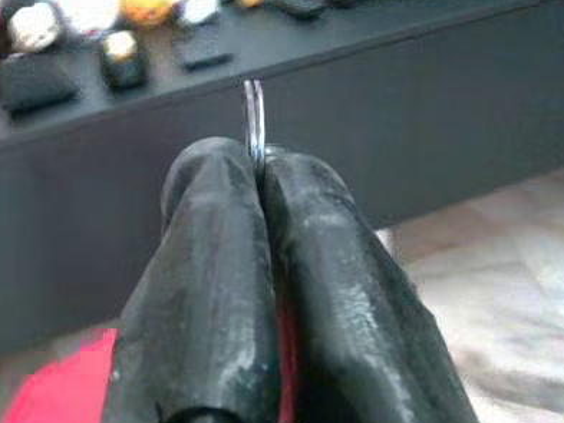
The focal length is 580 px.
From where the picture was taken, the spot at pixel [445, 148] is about 37.5 inches away.
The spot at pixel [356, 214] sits 3.0 inches from the camera.
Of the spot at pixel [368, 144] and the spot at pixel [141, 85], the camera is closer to the spot at pixel [141, 85].
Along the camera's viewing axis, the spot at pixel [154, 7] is 37.4 inches out.
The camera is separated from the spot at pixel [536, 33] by 35.3 inches.
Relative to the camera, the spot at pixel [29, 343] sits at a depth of 33.6 inches.
